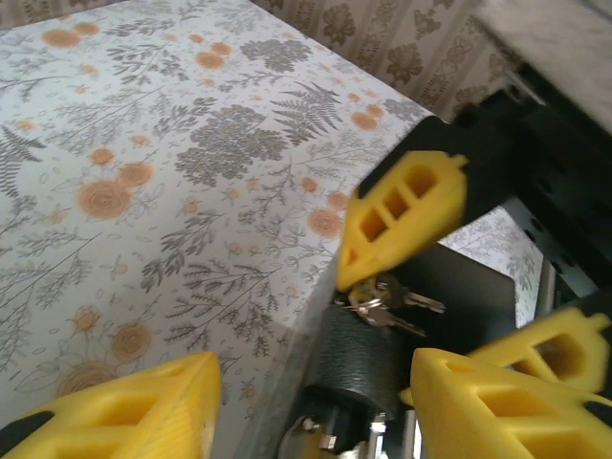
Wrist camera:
The padlock @ x=359, y=355 lies ahead of the gripper tips, along the gripper axis, by 22 mm.
The sideways correction needed to align the end effector with the keys @ x=382, y=301 is 26 mm to the right.
The sideways correction needed to align the end effector with the padlock @ x=359, y=355 is 14 mm to the right.
